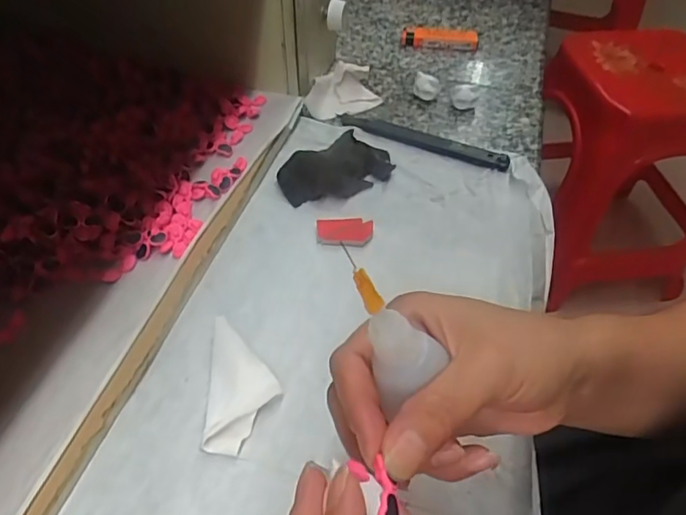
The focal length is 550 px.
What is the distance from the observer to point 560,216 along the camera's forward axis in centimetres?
114.3

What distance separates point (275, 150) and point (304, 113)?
5.4cm

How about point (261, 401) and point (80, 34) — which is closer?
point (261, 401)

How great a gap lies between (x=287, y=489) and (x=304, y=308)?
11.0 centimetres

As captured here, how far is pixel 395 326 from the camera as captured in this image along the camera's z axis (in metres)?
0.188

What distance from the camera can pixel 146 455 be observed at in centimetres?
28.6

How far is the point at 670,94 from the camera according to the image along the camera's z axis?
104.8cm

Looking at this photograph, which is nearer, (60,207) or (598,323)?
(598,323)

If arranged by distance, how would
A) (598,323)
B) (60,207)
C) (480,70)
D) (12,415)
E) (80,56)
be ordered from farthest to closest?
(480,70), (80,56), (60,207), (12,415), (598,323)

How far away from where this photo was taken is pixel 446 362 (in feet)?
0.669

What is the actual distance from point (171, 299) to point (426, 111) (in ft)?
0.948

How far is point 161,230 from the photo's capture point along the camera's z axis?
358mm

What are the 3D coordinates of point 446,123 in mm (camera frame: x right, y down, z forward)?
(92, -119, 490)

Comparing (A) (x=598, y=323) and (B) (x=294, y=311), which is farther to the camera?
(B) (x=294, y=311)

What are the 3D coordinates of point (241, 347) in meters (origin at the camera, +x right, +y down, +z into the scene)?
(-0.059, 0.053, 0.325)

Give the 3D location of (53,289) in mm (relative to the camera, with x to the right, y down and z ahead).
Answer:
(-174, 19, 334)

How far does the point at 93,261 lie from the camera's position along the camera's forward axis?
34.5cm

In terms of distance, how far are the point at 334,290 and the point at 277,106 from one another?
189mm

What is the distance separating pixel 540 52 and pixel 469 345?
0.501 metres

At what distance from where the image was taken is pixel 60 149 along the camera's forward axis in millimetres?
386

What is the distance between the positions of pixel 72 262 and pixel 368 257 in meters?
0.187

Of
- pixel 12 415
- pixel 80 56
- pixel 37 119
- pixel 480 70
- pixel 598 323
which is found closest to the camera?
pixel 598 323

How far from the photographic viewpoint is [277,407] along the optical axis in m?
0.306
